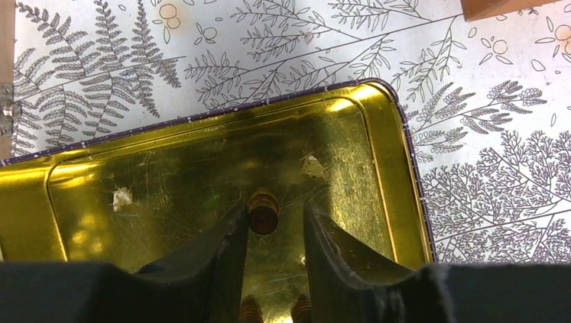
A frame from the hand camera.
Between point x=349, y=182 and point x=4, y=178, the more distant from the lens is point x=349, y=182.
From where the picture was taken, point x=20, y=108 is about 17 cm away.
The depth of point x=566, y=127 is 19 cm.
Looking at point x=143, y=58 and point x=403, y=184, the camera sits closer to point x=403, y=184.
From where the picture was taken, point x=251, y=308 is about 18 cm away.
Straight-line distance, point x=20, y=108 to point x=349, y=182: 18 cm.
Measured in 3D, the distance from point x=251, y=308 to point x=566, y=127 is 20 cm.
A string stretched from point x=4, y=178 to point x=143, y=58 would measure 8 cm.
